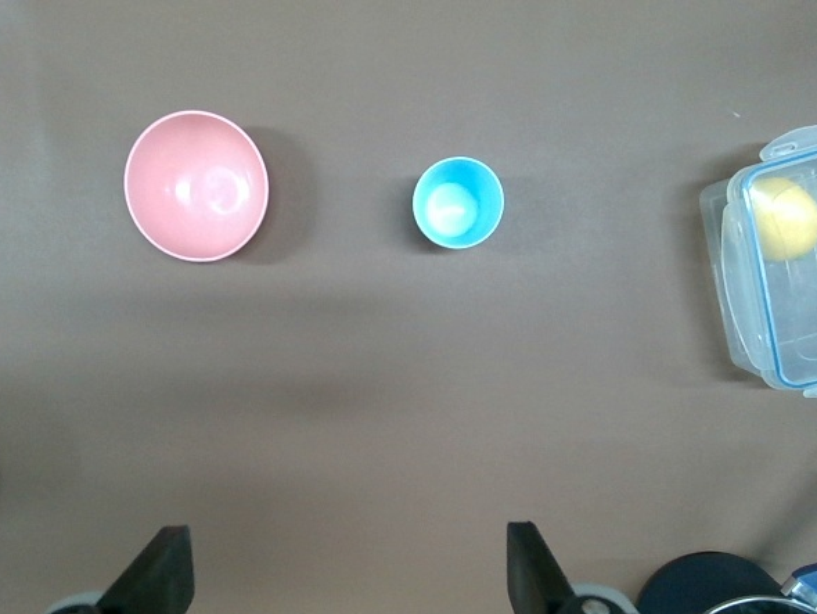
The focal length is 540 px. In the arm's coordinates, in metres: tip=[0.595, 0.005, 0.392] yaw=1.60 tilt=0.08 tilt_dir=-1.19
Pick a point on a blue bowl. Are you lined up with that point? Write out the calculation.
Blue bowl: at (459, 193)
Going straight down, the gripper lands at: (400, 337)
Error right in the picture ≈ 0.058 m
Error up in the picture ≈ 0.144 m
Picture right, in the arm's axes = (cos(yaw), sin(yaw)) = (cos(1.60), sin(1.60)) = (-0.029, 1.000)
Picture up, in the arm's axes = (-sin(yaw), cos(yaw)) = (-1.000, -0.029)
Move = error right × picture right + error up × picture up = 0.058 × (-0.029, 1.000) + 0.144 × (-1.000, -0.029) = (-0.146, 0.054) m
New position = tip + move = (0.595, 0.005) + (-0.146, 0.054) = (0.449, 0.059) m
Distance to move = √((-0.146)² + 0.054²) = 0.156 m
Lined up (within 0.02 m)? 0.156 ≥ 0.02, so no
